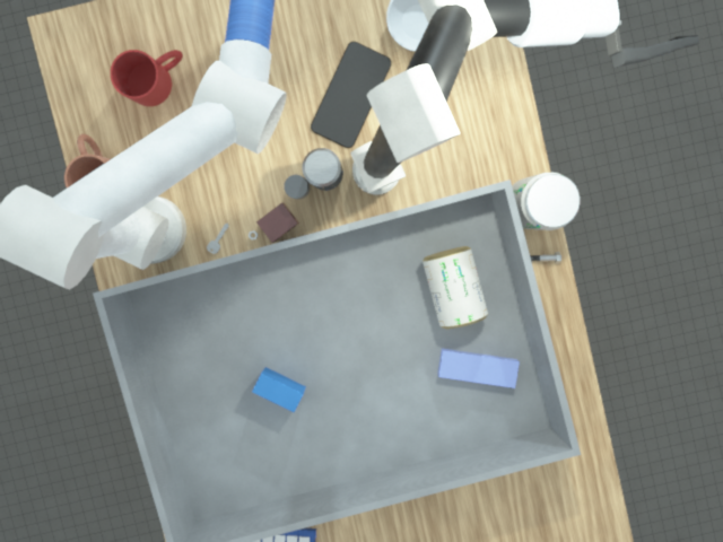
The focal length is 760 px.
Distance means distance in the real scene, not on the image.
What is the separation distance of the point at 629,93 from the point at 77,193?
5.422 ft

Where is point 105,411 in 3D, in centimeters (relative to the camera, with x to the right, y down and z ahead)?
(-70.3, 38.6, 208.6)

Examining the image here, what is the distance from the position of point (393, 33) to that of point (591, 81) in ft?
3.520

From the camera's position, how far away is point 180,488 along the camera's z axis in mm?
1169

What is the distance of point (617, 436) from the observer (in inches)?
82.17

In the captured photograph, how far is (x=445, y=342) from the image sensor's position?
1179mm

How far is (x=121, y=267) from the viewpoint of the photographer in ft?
3.856

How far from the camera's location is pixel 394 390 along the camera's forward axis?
3.884 ft

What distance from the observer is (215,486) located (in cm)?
119.5

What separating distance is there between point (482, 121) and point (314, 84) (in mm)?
263

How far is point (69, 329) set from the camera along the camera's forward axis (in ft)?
6.795

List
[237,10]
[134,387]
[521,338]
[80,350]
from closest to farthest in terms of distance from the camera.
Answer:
[237,10] < [134,387] < [521,338] < [80,350]

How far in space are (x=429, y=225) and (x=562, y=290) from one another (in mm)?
229

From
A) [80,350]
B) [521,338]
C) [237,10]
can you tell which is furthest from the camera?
[80,350]

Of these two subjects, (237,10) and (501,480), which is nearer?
(237,10)

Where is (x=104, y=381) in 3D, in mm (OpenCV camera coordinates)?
(-704, 302, 2080)

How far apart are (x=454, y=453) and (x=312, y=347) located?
27.8 cm

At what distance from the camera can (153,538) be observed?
210.9 centimetres

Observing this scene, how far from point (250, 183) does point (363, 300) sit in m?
0.251

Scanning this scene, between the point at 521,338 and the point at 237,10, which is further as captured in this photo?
the point at 521,338

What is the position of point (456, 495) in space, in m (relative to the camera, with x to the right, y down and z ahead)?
(0.151, 0.354, 1.198)

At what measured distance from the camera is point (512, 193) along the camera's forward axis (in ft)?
3.436

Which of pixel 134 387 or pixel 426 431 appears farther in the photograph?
pixel 426 431
